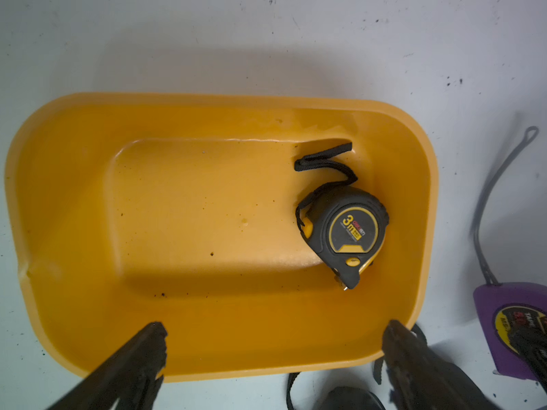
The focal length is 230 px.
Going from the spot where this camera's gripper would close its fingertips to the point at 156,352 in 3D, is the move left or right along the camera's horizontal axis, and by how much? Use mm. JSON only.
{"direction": "left", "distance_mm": 46}

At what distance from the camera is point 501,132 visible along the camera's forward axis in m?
0.209

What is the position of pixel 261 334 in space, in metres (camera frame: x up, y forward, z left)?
(-0.093, 0.178, 0.009)

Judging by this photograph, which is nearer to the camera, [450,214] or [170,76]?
[170,76]

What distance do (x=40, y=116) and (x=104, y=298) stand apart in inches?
5.08

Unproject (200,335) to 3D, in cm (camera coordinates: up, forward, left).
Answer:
(-9.3, 17.6, 5.5)

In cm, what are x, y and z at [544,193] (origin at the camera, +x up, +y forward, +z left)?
(1.0, 22.5, -26.8)

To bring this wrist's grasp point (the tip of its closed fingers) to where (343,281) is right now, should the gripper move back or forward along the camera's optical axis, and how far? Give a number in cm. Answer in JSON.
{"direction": "forward", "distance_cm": 8.9}

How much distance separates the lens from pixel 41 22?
0.534 feet

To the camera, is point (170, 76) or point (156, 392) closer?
point (156, 392)

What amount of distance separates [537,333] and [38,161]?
14.60 inches

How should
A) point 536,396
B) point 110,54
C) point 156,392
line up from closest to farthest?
point 156,392
point 110,54
point 536,396

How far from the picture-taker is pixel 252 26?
176 mm

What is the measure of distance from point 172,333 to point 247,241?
0.086 meters

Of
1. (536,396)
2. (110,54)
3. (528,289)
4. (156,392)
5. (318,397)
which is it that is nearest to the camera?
(156,392)

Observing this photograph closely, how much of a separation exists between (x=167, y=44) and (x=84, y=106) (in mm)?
86

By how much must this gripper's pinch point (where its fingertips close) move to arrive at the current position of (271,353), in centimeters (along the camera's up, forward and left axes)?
(-4.9, 6.9, 0.2)

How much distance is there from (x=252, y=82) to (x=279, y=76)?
0.073ft

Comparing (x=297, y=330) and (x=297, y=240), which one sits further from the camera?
(x=297, y=240)

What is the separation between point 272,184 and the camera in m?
0.196

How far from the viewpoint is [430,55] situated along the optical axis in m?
0.191

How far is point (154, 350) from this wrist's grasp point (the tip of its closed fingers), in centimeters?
4.7

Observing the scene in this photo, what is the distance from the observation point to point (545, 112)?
0.210 metres

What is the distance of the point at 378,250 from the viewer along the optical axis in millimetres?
186

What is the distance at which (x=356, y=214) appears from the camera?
173 millimetres

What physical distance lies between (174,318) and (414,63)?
0.925ft

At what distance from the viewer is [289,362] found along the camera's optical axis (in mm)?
159
